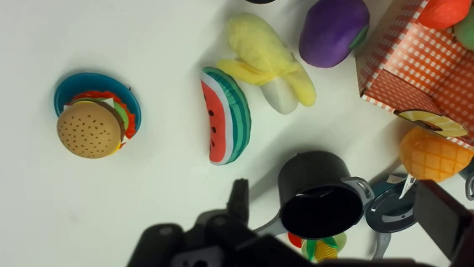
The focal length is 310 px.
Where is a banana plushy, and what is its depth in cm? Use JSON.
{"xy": [266, 64], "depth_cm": 33.9}
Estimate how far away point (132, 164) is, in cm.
44.3
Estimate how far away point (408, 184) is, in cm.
48.8
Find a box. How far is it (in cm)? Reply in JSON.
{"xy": [422, 75], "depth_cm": 42.7}
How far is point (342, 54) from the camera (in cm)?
34.5
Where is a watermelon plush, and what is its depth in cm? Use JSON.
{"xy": [227, 106], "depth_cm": 37.2}
